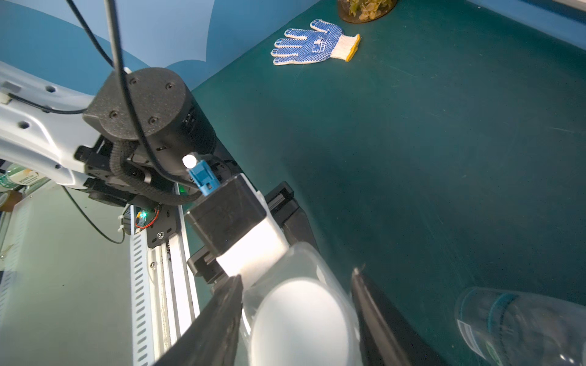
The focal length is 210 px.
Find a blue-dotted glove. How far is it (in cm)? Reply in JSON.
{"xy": [306, 46], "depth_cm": 52.3}
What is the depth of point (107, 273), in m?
0.414
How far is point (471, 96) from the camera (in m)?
0.346
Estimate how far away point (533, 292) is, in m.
0.233
